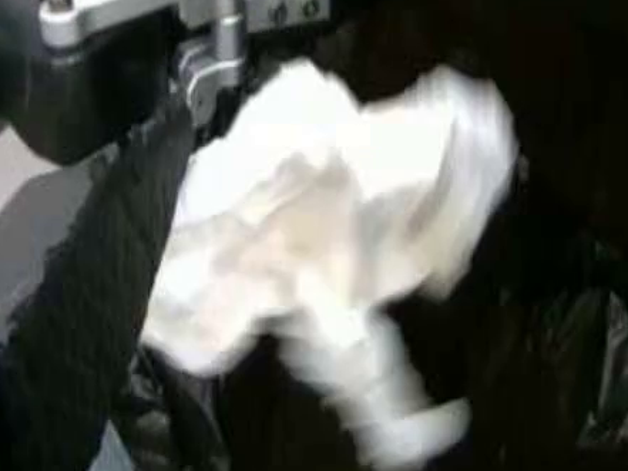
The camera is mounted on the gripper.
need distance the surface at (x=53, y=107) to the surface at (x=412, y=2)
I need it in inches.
4.7 inches

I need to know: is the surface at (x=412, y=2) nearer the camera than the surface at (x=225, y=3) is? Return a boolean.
false

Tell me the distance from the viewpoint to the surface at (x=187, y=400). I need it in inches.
9.2 inches

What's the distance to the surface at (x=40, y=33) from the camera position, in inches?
7.1 inches

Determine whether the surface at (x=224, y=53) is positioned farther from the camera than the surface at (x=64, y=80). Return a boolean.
true

